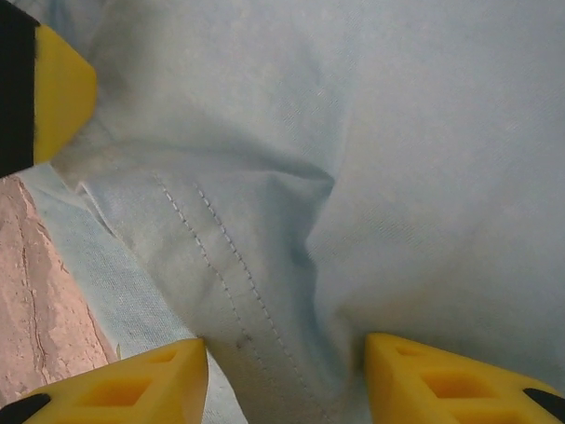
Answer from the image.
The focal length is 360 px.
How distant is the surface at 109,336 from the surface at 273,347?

7.9 centimetres

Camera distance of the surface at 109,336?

14.0 centimetres

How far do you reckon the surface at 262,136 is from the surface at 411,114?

4.2 centimetres

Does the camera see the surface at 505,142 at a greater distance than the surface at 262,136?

no

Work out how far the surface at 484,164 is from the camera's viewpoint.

8.2 centimetres

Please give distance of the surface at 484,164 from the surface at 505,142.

0.6 centimetres

